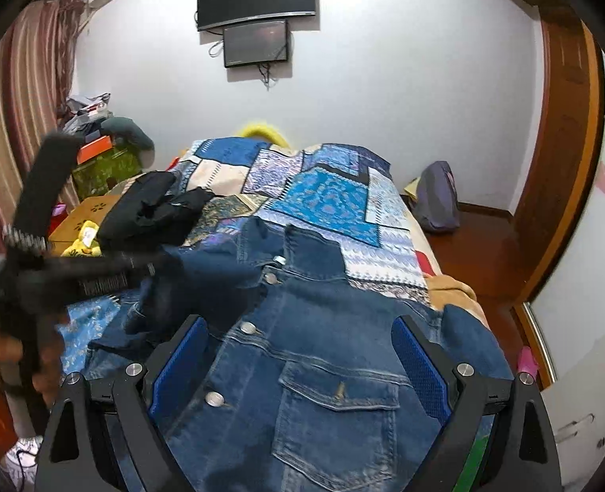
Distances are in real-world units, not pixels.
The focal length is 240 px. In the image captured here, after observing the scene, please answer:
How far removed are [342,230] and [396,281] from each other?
16.6cm

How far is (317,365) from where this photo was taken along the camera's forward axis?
9.87 inches

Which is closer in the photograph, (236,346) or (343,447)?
(343,447)

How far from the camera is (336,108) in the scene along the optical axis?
1.33m

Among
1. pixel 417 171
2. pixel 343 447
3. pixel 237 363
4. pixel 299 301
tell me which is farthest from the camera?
pixel 417 171

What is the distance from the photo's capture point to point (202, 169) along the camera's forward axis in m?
0.69

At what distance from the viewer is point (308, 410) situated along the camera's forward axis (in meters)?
0.20

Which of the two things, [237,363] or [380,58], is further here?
[380,58]

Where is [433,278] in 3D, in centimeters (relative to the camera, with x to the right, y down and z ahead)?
(24.6, 5.9, 40.9)

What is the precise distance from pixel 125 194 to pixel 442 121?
1.74 metres

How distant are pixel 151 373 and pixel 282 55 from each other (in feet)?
4.99

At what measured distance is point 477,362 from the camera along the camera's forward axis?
23.3 cm

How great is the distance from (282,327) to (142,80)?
194.4 centimetres

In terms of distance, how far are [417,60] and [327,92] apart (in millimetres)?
630

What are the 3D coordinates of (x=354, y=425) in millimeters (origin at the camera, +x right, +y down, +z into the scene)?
(52, 174, 188)

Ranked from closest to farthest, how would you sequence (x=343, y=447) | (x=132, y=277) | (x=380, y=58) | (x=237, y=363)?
1. (x=132, y=277)
2. (x=343, y=447)
3. (x=237, y=363)
4. (x=380, y=58)

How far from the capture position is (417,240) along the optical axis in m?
0.57

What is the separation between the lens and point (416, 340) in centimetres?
9.1

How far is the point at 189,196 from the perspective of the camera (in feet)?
1.80

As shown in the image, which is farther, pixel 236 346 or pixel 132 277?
pixel 236 346

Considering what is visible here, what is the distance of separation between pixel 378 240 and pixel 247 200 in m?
0.31

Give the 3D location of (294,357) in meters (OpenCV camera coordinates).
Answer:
(-0.008, 0.125, 0.256)

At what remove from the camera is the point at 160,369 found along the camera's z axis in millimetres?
69
